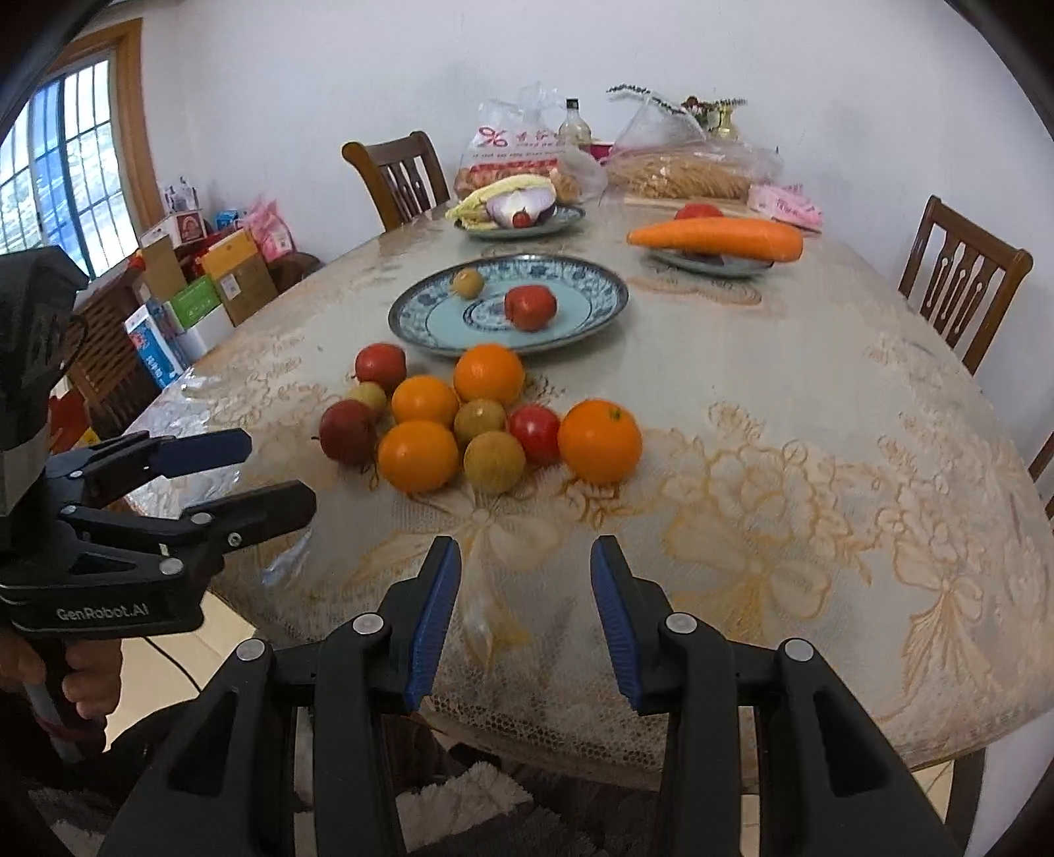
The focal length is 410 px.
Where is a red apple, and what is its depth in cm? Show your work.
Pixel: (531, 307)
Edge pixels: (503, 308), (556, 308)
Apparent size = 556 - 503 = 53 px
Real size ~ 3.5 cm
Depth = focal length * real size / apparent size = 410 * 3.5 / 53 = 27.1 cm
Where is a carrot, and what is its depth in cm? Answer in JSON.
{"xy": [719, 239], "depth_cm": 32.1}
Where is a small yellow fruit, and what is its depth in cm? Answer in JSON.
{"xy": [468, 282], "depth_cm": 30.1}
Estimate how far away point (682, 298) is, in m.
0.306
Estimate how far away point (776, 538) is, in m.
0.143
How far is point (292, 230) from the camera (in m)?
1.430
